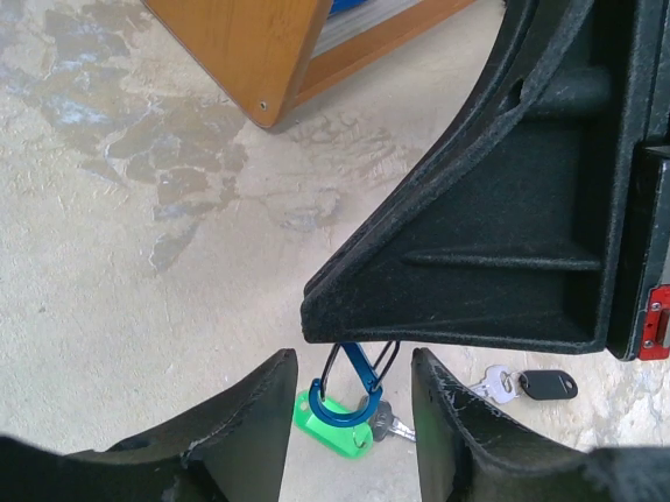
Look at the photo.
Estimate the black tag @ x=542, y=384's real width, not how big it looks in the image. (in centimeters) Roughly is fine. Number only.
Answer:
2
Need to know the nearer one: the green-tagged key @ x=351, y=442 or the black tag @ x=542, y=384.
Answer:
green-tagged key
